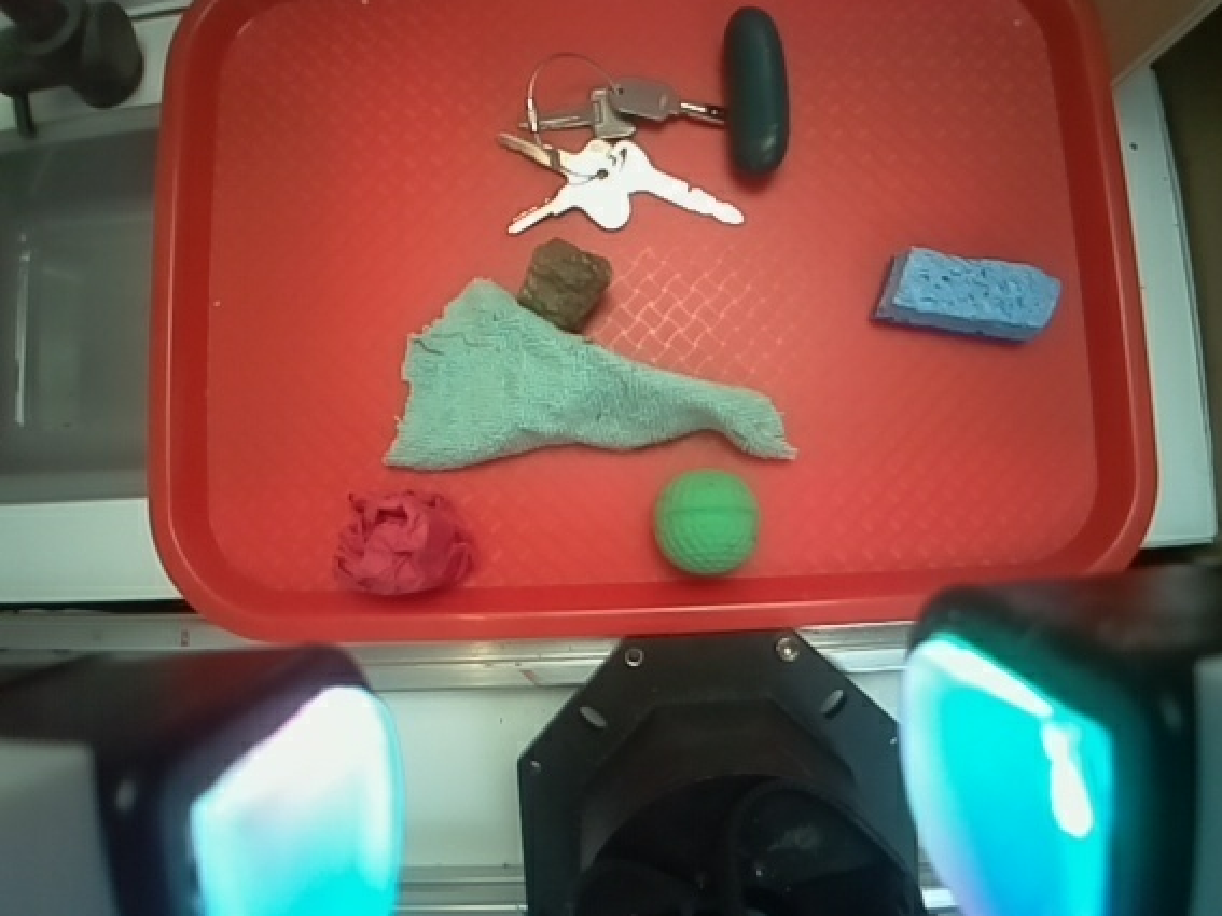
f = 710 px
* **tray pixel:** <300, 173>
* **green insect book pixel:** not in frame
